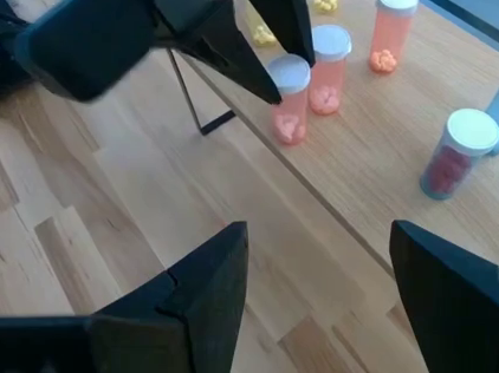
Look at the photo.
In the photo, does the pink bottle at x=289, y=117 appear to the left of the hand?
Yes.
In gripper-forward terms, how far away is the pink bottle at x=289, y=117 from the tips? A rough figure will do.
Approximately 6 in.
